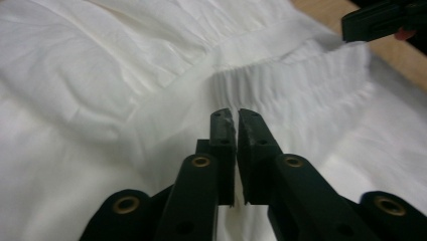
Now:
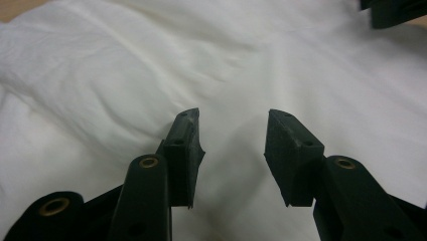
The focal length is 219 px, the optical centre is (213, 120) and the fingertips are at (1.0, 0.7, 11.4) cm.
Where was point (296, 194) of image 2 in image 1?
[254, 192]
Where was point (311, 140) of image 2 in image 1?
[267, 139]
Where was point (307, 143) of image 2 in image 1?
[261, 141]
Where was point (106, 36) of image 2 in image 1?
[73, 29]
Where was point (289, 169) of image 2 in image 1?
[247, 168]
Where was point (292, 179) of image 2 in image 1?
[248, 178]
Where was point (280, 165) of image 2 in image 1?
[242, 164]
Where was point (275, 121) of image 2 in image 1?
[241, 120]
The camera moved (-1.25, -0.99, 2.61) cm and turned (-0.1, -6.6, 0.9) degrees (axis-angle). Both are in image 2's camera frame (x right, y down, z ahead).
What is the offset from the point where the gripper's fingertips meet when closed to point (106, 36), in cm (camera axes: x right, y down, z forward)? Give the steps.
Match in image 1: (73, 29)
Lens distortion: small
With the camera's turn undone = (73, 29) rotated by (0.1, 6.6, -0.9) degrees = (105, 36)
Shift in x = 105 − 106 = -1 px, too small to triangulate
Depth by eye ≈ 21.4 cm
Right of the camera ≈ -10.6 cm
Down from the camera ≈ -8.3 cm
Offset = (right, down, depth) − fingertips = (-10.6, -8.3, 21.4) − (1.0, 0.7, 11.4) = (-11.6, -9.0, 10.0) cm
Between the fingers? no
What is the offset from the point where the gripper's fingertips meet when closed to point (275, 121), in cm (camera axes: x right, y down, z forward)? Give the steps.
Match in image 1: (241, 120)
Lens distortion: small
With the camera's turn undone = (241, 120) rotated by (0.1, 6.6, -0.9) degrees = (267, 119)
Shift in x = 267 − 275 = -8 px, too small to triangulate
Depth by eye ≈ 10.0 cm
Right of the camera = (x − centre x) × depth ÷ focal length = (275 − 213) × 10.0 ÷ 219 = 2.8 cm
Down from the camera = (y − centre y) × depth ÷ focal length = (121 − 120) × 10.0 ÷ 219 = 0.0 cm
Offset = (right, down, depth) − fingertips = (2.8, 0.0, 10.0) − (1.0, 0.7, 11.4) = (1.8, -0.7, -1.4) cm
Between the fingers? maybe
